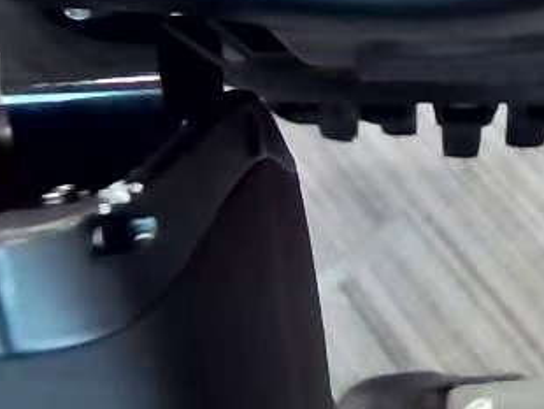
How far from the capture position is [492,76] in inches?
2.60

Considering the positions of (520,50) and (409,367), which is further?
(409,367)

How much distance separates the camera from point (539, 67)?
62 millimetres

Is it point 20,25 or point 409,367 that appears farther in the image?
point 409,367

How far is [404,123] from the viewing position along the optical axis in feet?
0.321

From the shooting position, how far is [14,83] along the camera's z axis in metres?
0.060

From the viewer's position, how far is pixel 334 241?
0.598 meters

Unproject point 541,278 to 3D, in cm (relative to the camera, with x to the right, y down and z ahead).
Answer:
(28.9, 8.2, 53.7)

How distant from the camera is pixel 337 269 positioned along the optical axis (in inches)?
23.29

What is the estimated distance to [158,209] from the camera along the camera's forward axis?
0.178 feet

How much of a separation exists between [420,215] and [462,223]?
0.048 m

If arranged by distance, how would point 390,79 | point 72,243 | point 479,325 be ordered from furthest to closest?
1. point 479,325
2. point 390,79
3. point 72,243

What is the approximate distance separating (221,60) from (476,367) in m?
0.547

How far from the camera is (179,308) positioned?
5.5cm

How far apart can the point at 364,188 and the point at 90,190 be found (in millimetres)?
551

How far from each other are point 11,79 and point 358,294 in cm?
54.5

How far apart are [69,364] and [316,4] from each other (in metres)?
0.039

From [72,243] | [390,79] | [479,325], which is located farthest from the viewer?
[479,325]

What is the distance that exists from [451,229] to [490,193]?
6.0 cm

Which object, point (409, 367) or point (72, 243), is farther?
point (409, 367)

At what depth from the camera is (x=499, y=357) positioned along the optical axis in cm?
53.4

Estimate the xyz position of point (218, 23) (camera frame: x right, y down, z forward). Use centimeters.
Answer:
(-0.6, -2.1, 6.2)

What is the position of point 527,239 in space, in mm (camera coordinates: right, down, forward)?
(279, 41, 548)
